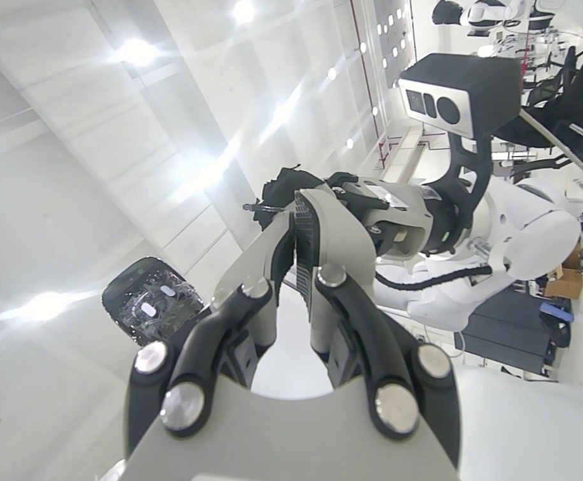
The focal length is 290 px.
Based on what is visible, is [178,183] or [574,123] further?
[178,183]

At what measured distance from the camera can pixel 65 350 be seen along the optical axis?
11.944 ft

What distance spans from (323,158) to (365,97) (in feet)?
6.90

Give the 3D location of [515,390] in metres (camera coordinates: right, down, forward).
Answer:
(0.231, 0.151, 0.311)

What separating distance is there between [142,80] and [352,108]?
175.97 inches

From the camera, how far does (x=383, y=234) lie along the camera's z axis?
0.19m

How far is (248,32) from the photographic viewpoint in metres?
4.28

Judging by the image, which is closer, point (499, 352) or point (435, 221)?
point (435, 221)

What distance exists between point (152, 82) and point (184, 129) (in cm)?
73.7

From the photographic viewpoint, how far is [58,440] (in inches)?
150.78

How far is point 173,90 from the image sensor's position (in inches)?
152.65

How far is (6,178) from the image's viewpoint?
3.12 meters

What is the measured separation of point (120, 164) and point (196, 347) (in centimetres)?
433.6

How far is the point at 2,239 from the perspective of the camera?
3245 millimetres

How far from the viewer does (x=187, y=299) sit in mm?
652

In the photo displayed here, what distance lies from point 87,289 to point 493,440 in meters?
4.69

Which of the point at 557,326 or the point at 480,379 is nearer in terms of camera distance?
the point at 480,379

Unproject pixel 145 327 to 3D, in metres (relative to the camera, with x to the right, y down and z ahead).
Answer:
(-0.299, 0.171, 0.606)

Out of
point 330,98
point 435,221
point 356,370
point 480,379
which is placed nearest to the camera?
point 356,370

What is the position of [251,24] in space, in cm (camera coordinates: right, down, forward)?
(-66.7, -363.5, 429.7)

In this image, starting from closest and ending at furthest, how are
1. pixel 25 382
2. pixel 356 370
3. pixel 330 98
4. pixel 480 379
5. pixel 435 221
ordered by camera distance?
pixel 356 370
pixel 435 221
pixel 480 379
pixel 25 382
pixel 330 98

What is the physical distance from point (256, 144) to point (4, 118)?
125.24 inches

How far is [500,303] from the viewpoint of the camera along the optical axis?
13.580 feet
